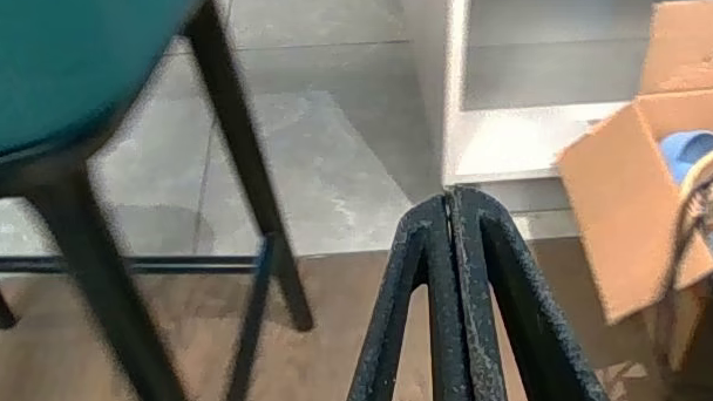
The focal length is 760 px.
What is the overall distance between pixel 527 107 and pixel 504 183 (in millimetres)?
120

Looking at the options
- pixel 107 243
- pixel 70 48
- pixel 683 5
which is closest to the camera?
pixel 70 48

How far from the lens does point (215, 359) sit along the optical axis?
0.934 metres

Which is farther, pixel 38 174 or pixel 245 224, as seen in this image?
pixel 245 224

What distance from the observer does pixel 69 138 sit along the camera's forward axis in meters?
0.374

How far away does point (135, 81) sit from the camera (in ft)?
1.286

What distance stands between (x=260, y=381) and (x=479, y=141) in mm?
438

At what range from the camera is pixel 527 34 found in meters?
1.261

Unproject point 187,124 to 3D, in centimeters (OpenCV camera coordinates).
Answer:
(-28.9, -12.8, 132.2)

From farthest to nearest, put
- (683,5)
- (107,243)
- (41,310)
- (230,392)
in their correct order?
(41,310) → (683,5) → (230,392) → (107,243)

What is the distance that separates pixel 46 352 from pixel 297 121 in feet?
1.844

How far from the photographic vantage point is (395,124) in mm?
1292

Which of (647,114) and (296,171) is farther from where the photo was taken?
(296,171)

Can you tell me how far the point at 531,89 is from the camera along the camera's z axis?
1157 millimetres

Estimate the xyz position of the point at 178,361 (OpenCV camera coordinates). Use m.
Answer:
(-0.219, 0.200, 0.936)

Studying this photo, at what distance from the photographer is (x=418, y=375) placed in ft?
2.942

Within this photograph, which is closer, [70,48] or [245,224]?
[70,48]

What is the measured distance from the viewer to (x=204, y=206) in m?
1.155

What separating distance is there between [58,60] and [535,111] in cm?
85.6

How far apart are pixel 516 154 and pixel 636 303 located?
325mm

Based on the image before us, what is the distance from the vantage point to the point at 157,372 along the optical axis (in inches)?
19.91

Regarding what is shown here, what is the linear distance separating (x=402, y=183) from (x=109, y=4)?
2.756 feet

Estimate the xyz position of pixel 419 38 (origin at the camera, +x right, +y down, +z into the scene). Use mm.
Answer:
(101, -257, 1214)
